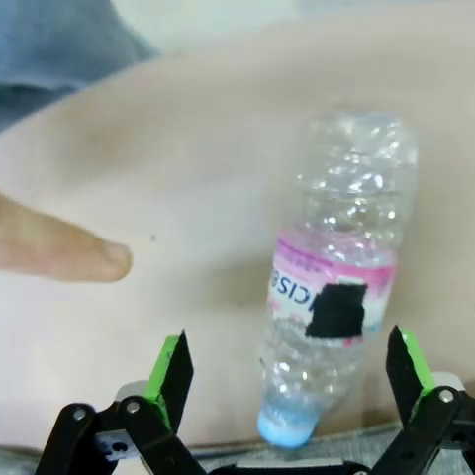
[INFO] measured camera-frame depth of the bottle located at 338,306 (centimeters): 14
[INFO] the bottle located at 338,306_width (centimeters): 5
